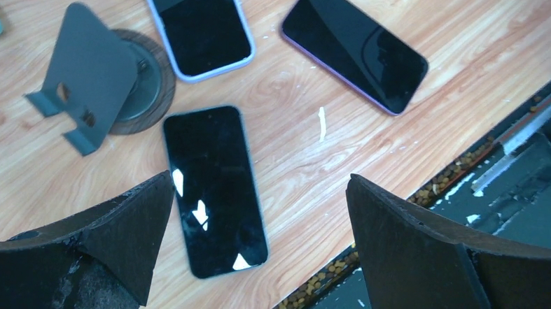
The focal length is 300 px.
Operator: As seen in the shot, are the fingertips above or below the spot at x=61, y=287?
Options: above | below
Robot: above
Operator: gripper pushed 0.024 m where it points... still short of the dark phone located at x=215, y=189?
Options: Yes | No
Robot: Yes
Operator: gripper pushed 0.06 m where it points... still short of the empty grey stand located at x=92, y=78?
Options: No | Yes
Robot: Yes
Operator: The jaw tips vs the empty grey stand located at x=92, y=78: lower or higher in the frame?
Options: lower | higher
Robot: lower
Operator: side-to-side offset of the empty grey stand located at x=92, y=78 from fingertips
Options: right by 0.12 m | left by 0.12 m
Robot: left by 0.12 m
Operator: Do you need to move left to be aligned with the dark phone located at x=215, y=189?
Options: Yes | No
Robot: Yes
